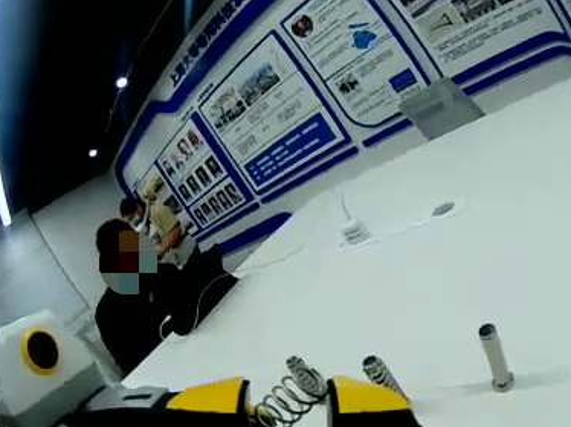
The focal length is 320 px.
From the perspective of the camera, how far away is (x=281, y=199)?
10.077 ft

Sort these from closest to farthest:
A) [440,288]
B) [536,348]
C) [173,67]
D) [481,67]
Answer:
[536,348], [440,288], [481,67], [173,67]

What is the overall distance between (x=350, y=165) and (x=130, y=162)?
3.223 meters

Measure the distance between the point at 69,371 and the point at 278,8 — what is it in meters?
2.566

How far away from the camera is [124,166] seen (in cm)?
436.6

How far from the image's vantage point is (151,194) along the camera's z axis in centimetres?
425.1

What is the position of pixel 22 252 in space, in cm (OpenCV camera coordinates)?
(-370.8, 48.9, 337.4)

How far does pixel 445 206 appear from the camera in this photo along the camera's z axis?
489 millimetres

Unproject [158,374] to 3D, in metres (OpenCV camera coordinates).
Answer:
(-0.264, 0.328, 0.565)

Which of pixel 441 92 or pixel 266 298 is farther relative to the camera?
pixel 441 92

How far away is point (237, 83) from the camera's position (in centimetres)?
264.4

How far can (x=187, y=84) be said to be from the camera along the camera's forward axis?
2.945 meters

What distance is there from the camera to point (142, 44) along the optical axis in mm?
2842

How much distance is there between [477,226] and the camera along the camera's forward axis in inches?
14.56

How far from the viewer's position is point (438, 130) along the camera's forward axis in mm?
1266

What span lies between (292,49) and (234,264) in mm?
2751

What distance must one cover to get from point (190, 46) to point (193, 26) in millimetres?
206

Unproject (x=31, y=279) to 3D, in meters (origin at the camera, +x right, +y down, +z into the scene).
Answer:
(-3.527, 0.864, 3.353)

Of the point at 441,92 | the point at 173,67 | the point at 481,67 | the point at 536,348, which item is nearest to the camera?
the point at 536,348

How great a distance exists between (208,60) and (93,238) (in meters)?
3.191

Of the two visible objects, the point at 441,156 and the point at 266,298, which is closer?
the point at 266,298

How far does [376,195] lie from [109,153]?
4740mm

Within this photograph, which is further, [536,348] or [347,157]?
[347,157]
